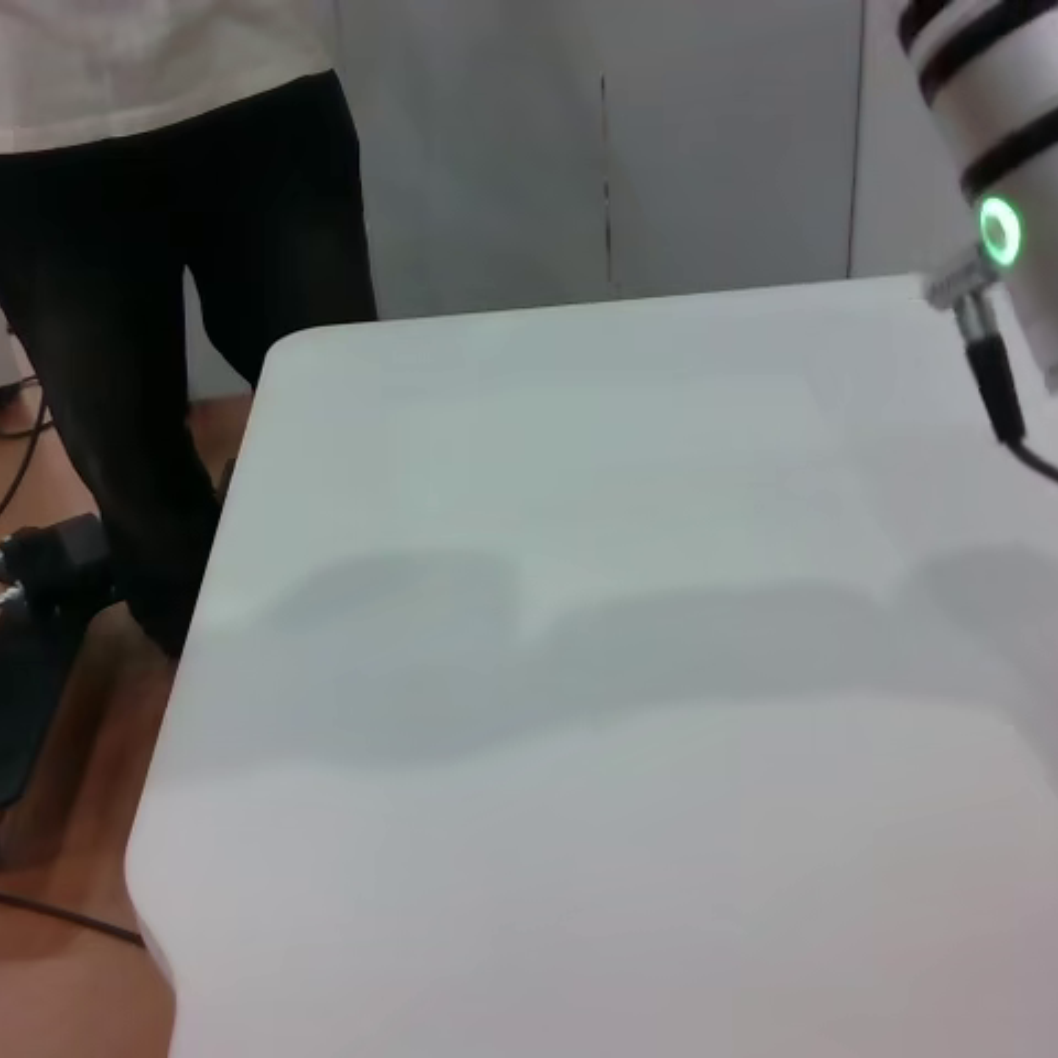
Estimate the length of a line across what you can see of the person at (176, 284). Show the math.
True span ~ 37.0 cm
Endpoints: (17, 334), (362, 226)
Apparent span = sqrt((362 - 17)**2 + (334 - 226)**2) = 362 px
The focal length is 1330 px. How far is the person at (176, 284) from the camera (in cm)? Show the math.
Distance = focal length * true span / apparent span = 1330 * 37.0 / 362 = 135.9 cm
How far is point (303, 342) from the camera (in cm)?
69.6
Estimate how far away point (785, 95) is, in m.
1.821
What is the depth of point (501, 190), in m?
1.916
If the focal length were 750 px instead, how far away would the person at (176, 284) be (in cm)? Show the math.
Distance = focal length * true span / apparent span = 750 * 37.0 / 362 = 76.7 cm
